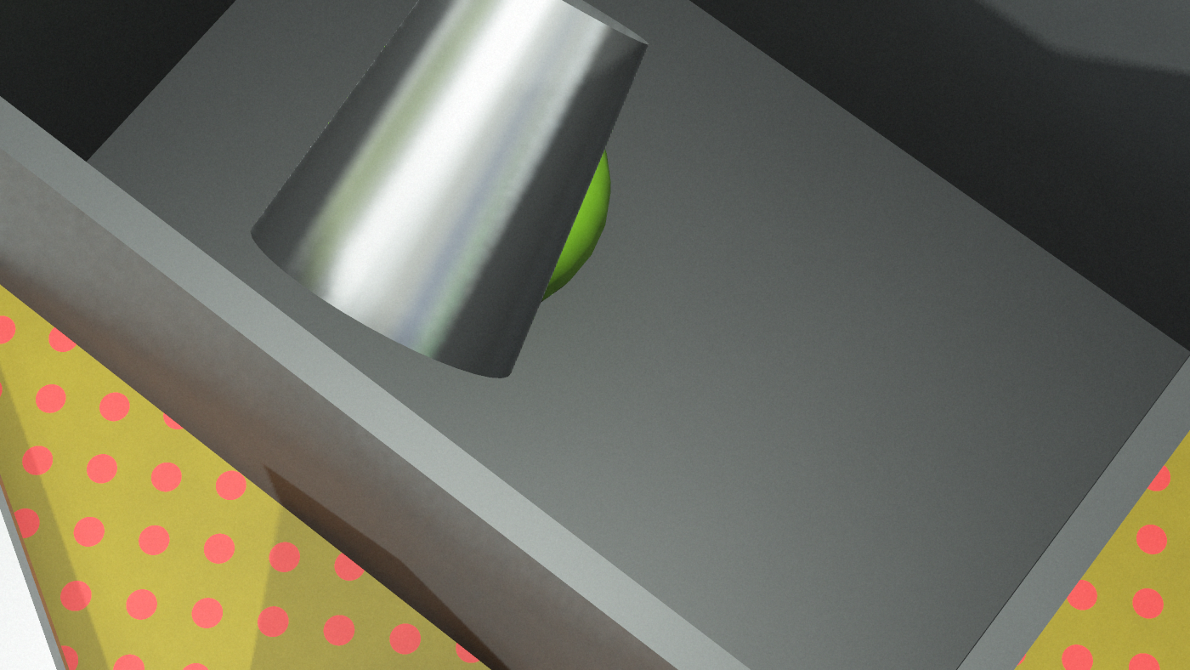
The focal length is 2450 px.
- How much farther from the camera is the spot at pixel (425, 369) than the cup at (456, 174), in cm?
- ~12.3cm
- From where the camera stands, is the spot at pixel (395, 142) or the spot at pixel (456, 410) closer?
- the spot at pixel (395, 142)
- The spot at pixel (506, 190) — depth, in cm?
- ~56.4cm
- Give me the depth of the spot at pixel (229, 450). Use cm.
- ~65.5cm
